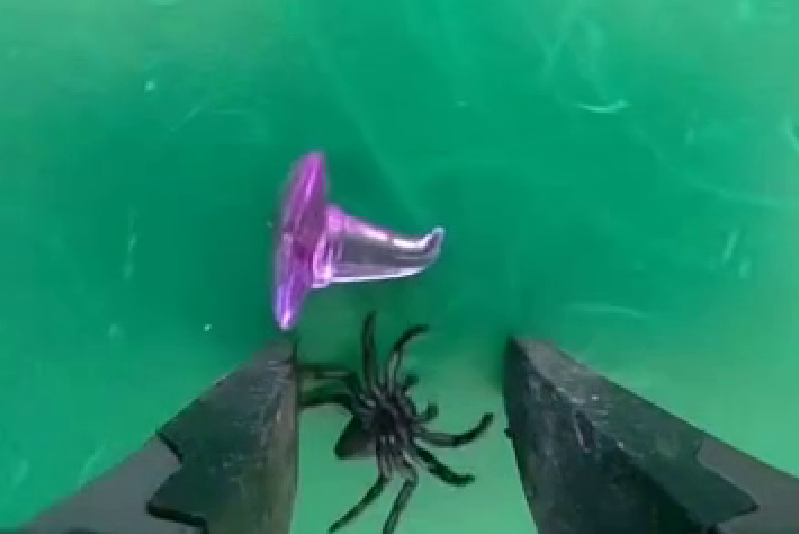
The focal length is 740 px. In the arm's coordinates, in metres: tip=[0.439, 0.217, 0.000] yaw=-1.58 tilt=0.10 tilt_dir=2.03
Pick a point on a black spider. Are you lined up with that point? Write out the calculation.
Black spider: at (385, 431)
Where the gripper would land: (426, 384)
Gap right in the image ≈ -0.006 m
Gap up in the image ≈ -0.005 m
Image right, in the arm's axes = (cos(yaw), sin(yaw)) = (cos(-1.58), sin(-1.58)) = (-0.009, -1.000)
Image up, in the arm's axes = (-sin(yaw), cos(yaw)) = (1.000, -0.009)
Move = gap right × image right + gap up × image up = -0.006 × (-0.009, -1.000) + (-0.005) × (1.000, -0.009) = (-0.005, 0.006) m
New position = tip + move = (0.439, 0.217) + (-0.005, 0.006) = (0.434, 0.223) m
Length of the move = √((-0.005)² + 0.006²) = 0.008 m
Lined up (within 0.02 m)? 0.008 < 0.02, so yes
